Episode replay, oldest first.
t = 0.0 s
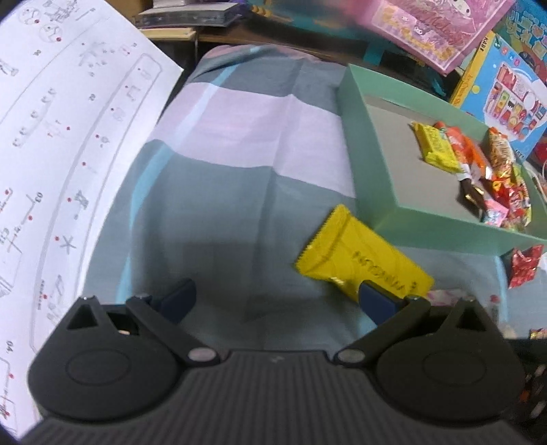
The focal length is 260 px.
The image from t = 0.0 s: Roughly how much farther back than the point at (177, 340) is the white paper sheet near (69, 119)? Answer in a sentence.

The gap is 11.5 cm.

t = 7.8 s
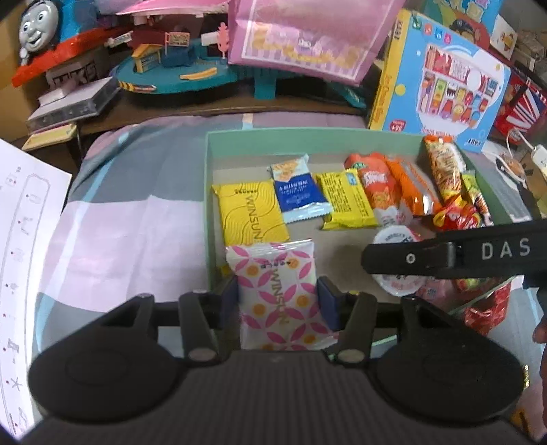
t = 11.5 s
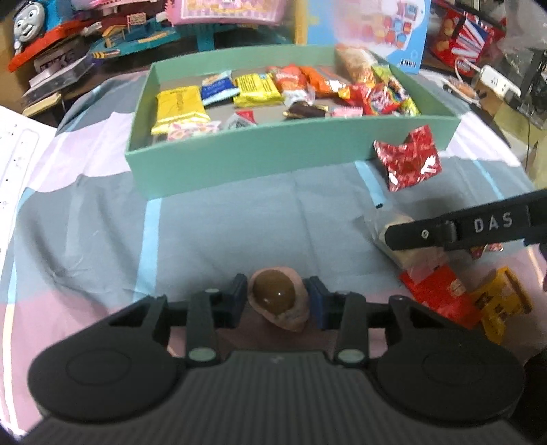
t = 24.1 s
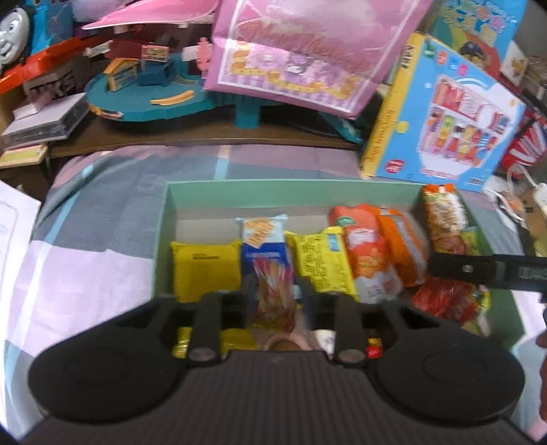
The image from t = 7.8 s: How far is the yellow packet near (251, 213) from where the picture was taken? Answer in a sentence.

Its depth is about 23.9 cm.

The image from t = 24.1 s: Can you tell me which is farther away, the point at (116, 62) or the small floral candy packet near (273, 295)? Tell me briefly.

Probably the point at (116, 62).

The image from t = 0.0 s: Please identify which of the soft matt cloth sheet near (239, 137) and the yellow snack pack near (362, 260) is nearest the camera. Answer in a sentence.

It's the yellow snack pack.

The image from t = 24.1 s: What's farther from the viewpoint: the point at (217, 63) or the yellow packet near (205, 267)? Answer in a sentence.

The point at (217, 63) is farther.

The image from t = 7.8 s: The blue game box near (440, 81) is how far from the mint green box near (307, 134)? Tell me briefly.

Close to 28.5 cm.

